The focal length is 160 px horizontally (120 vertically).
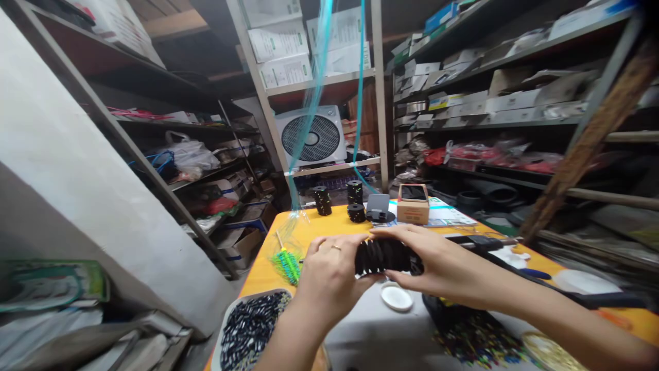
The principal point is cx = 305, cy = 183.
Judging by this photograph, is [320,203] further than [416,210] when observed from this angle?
Yes

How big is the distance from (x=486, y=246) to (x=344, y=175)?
0.829 metres

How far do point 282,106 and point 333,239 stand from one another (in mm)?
788

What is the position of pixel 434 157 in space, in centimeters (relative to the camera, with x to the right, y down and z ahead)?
(110.7, -29.8, 141.0)

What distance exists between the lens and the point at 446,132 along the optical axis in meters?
1.284

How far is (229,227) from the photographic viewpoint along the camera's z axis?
138.0 centimetres

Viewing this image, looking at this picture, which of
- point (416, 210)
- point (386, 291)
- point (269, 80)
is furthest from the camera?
point (269, 80)

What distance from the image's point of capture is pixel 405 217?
526mm

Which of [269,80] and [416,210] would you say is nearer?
[416,210]

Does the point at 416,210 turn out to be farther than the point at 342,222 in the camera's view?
No

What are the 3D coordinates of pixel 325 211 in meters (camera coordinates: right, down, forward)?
(0.080, 0.150, 0.663)

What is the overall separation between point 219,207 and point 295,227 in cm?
81.6

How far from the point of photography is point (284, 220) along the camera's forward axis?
2.228 feet

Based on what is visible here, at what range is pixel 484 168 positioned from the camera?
3.643 ft

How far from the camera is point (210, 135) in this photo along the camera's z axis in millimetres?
2072

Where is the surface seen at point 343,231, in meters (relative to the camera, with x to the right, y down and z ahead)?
(0.124, 0.208, 0.538)

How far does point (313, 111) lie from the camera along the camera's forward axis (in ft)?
1.719

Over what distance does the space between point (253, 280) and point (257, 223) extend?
37.74 inches

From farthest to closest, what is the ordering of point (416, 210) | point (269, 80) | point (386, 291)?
point (269, 80) > point (416, 210) > point (386, 291)

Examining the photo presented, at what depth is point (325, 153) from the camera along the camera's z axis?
2.581 ft

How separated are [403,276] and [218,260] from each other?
1173 millimetres

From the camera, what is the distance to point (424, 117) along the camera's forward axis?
139.6 centimetres

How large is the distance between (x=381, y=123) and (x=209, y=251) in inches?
49.82
